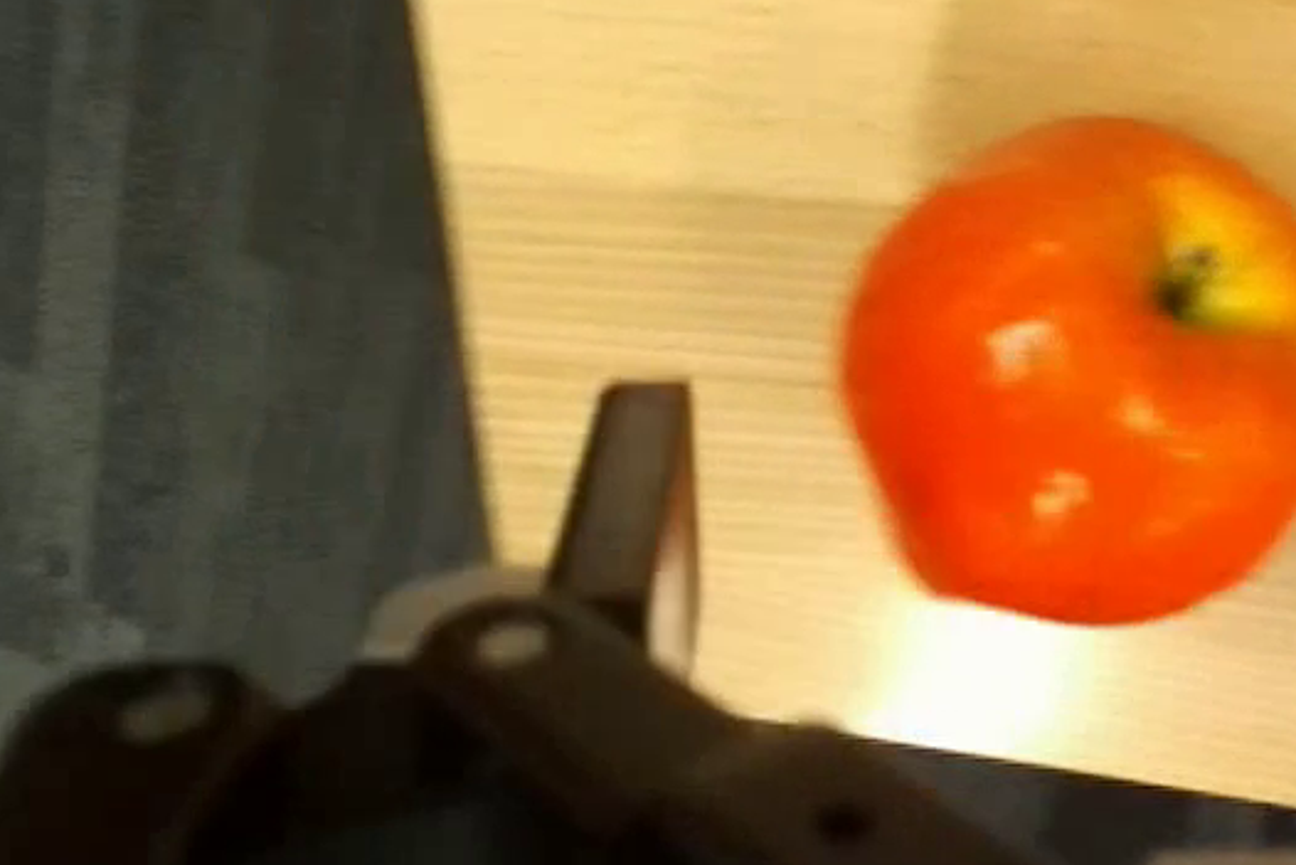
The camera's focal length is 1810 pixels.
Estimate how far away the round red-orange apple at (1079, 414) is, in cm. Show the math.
Physical span ≈ 7.6 cm
Edge pixels: (1063, 622), (1104, 116)
Span in the image = sqrt((1104 - 1063)^2 + (622 - 116)^2) = 508 px
Depth = focal length * physical span / span in the image = 1810 * 7.6 / 508 = 27.1 cm
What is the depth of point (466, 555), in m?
1.545
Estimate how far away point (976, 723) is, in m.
0.377
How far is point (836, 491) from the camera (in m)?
0.357
